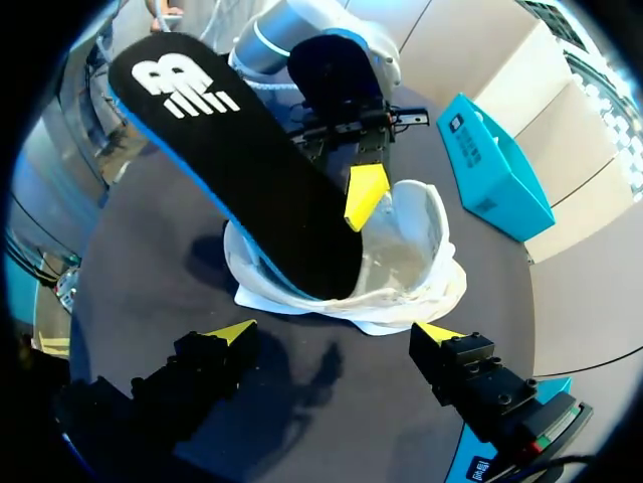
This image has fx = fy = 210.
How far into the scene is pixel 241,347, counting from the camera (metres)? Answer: 0.079 m
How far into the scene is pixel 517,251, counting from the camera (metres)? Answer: 0.430 m
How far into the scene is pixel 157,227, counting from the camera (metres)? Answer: 0.200 m
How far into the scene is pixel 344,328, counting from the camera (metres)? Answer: 0.230 m
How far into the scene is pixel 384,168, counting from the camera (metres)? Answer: 0.131 m
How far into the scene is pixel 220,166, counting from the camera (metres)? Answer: 0.068 m
